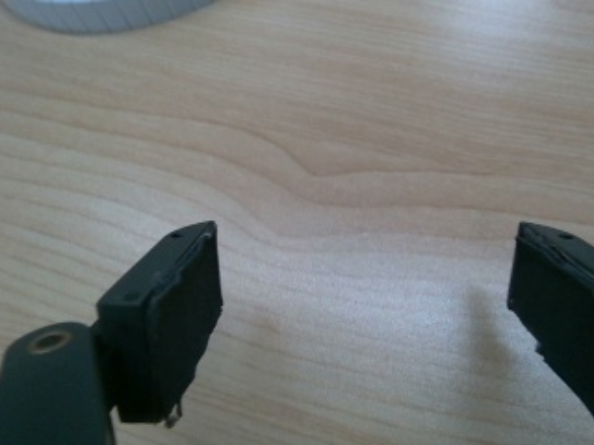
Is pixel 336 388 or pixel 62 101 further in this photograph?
pixel 62 101

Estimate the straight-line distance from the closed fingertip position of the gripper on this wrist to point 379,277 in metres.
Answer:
0.017

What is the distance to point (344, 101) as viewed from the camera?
0.504 feet

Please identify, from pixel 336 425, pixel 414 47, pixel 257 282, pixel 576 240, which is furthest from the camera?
pixel 414 47

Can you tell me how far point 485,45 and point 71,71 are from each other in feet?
0.581

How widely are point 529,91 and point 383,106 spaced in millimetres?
54

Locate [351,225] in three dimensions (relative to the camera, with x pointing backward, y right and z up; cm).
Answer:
(-13.1, 1.8, -0.1)

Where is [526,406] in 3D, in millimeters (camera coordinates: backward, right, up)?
(-101, 60, -49)

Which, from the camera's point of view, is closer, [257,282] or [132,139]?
[257,282]

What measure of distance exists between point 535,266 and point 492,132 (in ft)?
0.242

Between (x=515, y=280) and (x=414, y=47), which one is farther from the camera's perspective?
(x=414, y=47)

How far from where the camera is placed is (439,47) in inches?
6.24

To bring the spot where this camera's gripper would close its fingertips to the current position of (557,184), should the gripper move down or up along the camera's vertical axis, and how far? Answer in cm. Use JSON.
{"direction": "up", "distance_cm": 1.9}

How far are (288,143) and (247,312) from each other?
0.206 ft

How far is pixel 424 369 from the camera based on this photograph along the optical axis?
109 millimetres

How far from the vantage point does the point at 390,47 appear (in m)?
0.162

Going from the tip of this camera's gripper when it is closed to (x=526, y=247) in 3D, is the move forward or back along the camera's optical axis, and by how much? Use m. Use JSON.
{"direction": "back", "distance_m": 0.029}

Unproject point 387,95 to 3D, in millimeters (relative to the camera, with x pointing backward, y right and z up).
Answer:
(-152, 35, 49)

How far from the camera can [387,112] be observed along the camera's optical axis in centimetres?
14.8

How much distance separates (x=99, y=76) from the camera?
0.181 metres

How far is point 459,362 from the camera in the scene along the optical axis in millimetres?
108

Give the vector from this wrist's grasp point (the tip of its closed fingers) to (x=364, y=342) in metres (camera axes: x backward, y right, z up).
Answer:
(-0.004, 0.002, -0.028)

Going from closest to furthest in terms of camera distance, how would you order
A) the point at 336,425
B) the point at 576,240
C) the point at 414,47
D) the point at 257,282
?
the point at 576,240 → the point at 336,425 → the point at 257,282 → the point at 414,47

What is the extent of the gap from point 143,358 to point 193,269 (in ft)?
0.067

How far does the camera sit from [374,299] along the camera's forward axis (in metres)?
0.120

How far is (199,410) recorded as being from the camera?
114mm

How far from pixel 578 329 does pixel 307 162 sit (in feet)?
0.322
